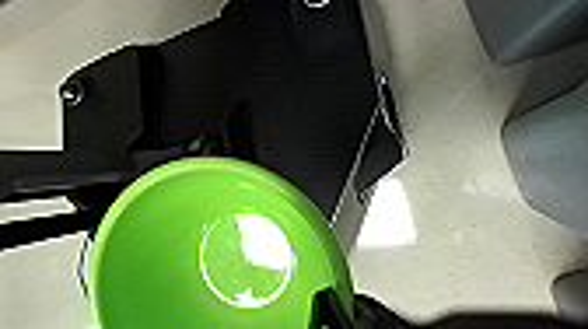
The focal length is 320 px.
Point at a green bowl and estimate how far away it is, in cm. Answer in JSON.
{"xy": [218, 257], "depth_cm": 18.6}
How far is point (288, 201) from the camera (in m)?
0.167
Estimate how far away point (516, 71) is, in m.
0.632
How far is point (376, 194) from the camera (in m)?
0.732
